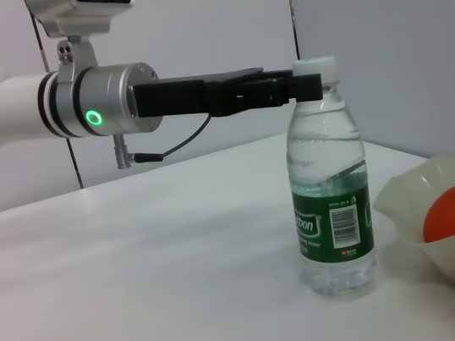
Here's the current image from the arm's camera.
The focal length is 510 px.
### With the camera held level facing south, which way from centre lies the bottle at (326, 151), west or east?
[A] west [B] east
[A] west

### Which border of the frame, right or left, lies furthest from the bottle at (326, 151)?
[A] left [B] right
[A] left

